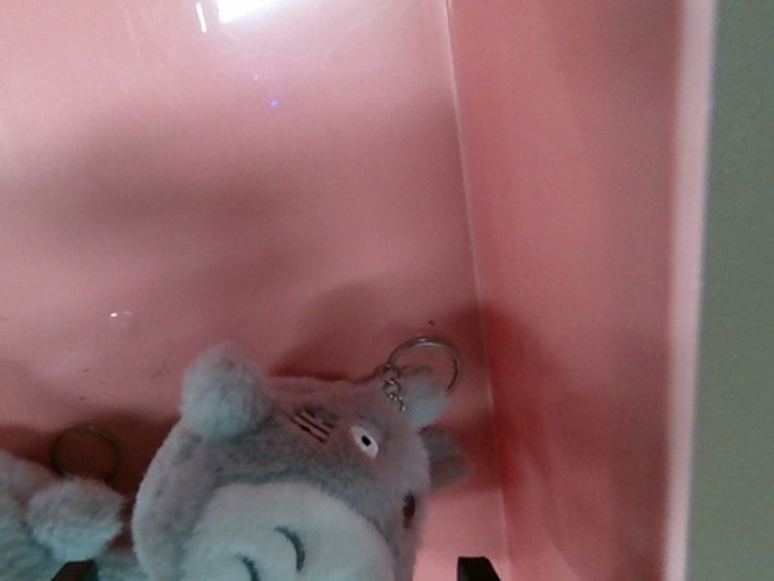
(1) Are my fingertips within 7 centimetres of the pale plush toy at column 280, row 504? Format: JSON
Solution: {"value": true}
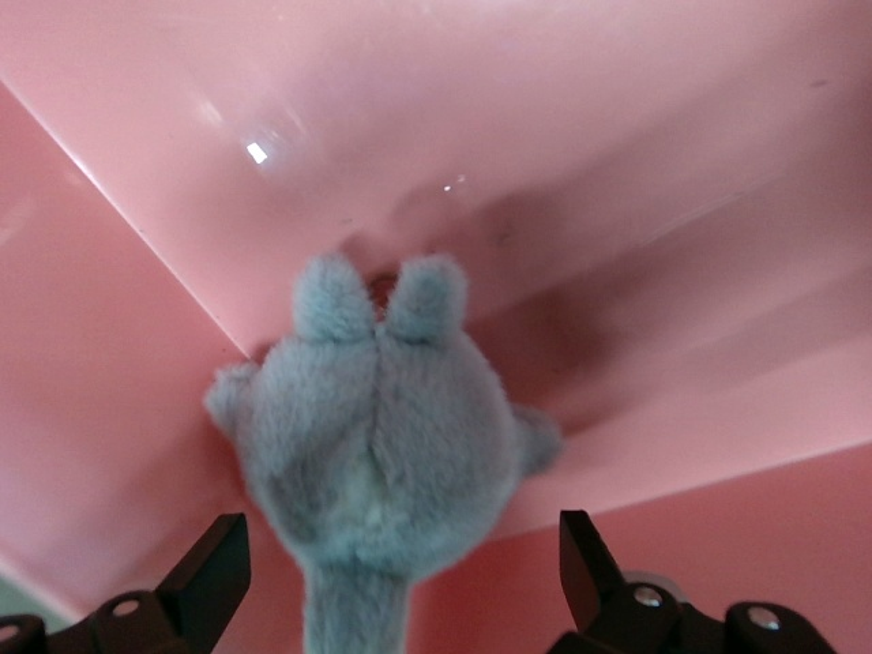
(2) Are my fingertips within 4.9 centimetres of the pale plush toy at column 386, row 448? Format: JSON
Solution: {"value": true}
